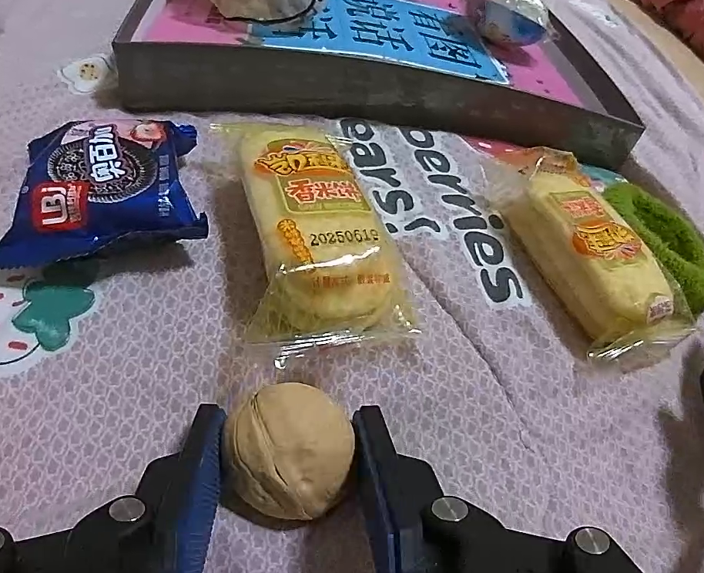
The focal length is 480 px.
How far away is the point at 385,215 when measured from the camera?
0.18 metres

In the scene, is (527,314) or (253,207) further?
(527,314)

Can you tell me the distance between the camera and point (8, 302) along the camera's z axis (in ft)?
0.40

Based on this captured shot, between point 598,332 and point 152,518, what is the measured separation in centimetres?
14.8

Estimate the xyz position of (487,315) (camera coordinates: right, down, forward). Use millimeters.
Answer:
(47, 10, 160)

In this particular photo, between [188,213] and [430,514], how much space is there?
11.0cm

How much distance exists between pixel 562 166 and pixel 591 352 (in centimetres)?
8.2

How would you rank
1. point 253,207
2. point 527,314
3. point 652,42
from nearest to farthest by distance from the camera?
point 253,207
point 527,314
point 652,42

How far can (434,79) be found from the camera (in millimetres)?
216

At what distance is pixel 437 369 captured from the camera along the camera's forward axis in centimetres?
14.4

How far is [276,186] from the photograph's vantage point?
0.471 ft

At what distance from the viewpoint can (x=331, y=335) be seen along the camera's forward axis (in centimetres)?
13.5

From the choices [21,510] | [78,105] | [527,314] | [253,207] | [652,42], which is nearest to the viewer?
[21,510]

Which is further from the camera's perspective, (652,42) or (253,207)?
(652,42)

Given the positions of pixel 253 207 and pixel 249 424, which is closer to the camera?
pixel 249 424

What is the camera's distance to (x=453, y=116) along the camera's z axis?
23.3cm

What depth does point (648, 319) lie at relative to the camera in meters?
0.14

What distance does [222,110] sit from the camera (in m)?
0.21

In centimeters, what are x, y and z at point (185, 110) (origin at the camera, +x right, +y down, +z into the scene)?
(-7.9, -8.6, 20.9)

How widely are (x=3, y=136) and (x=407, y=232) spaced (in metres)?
0.18

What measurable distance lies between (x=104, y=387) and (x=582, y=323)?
157 millimetres

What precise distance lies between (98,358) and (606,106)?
0.33 m

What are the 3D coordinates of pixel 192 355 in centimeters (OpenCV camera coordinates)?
(-4.5, 2.0, 12.9)
